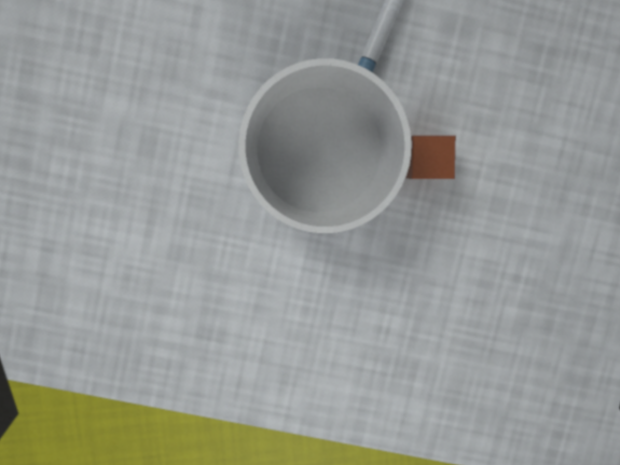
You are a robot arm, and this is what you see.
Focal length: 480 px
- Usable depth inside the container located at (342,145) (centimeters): 5 cm
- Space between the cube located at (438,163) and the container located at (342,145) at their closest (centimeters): 1 cm
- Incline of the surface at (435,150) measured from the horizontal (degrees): 0°
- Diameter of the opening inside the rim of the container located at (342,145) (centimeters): 8 cm
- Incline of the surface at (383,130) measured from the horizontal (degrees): 83°
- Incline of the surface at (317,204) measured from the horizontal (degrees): 0°
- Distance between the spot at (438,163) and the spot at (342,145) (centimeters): 6 cm
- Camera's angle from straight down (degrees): 8°
